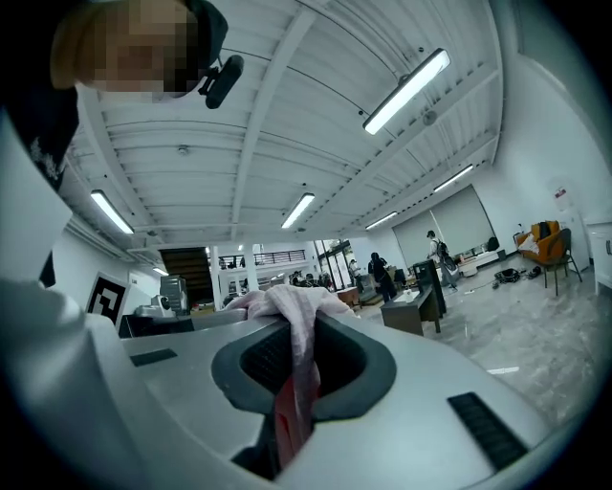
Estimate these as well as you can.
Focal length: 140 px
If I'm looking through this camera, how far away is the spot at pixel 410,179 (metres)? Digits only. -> 2.979
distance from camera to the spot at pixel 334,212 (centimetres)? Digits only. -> 397.1
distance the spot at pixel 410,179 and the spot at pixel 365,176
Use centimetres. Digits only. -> 164.9
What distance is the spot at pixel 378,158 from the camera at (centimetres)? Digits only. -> 209.9
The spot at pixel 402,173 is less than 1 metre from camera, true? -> nope
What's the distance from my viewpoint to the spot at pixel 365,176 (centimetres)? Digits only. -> 237.4
